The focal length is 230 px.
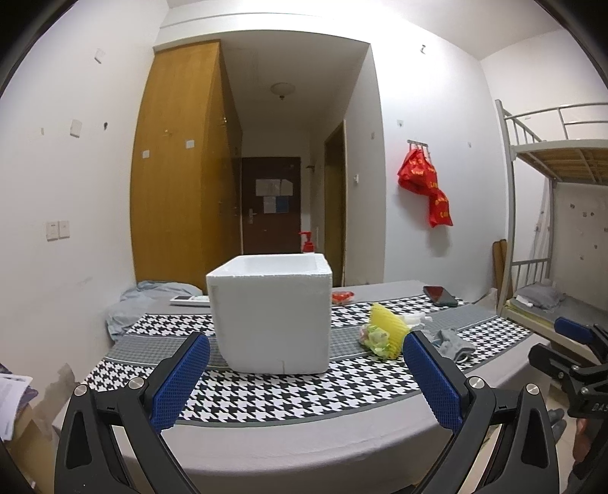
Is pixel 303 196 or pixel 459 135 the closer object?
pixel 459 135

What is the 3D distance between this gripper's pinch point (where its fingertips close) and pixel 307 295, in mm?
188

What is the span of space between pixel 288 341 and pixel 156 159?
1.67 metres

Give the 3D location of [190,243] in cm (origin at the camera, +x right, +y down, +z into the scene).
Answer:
(-79.6, -14.9, 147.4)

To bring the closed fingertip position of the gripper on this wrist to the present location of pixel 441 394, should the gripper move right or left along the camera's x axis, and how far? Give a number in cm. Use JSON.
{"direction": "right", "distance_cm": 5.2}

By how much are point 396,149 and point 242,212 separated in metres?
3.02

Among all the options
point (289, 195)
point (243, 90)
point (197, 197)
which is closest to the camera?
point (197, 197)

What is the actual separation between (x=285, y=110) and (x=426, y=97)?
2172mm

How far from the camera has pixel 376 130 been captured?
60.57 inches

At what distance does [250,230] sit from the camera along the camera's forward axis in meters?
4.01

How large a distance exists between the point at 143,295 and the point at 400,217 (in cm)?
188.1

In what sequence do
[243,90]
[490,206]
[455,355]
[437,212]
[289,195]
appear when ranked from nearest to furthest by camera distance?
[455,355] < [437,212] < [490,206] < [243,90] < [289,195]

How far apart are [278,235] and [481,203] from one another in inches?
127.16

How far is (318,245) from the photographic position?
359.3cm

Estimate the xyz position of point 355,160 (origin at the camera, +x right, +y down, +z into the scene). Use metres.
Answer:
(0.463, -0.981, 2.021)

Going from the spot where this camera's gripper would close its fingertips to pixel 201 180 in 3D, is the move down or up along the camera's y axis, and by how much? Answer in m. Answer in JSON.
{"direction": "up", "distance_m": 0.612}

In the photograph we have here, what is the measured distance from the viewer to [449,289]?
5.876 feet

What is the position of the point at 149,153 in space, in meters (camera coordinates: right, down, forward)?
(-1.131, -0.807, 1.277)

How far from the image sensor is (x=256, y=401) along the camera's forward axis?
0.906ft

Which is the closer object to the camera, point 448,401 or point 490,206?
point 448,401

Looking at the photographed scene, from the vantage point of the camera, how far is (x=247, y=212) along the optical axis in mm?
3939

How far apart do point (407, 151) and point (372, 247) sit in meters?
0.82

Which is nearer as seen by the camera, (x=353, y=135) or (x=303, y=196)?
(x=353, y=135)

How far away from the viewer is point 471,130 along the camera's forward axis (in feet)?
5.10

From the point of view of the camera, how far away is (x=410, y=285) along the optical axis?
78.5 cm

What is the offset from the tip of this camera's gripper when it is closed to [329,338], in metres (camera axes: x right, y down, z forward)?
(0.035, 0.075, 0.204)

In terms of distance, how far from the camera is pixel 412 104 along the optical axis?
142.4 cm
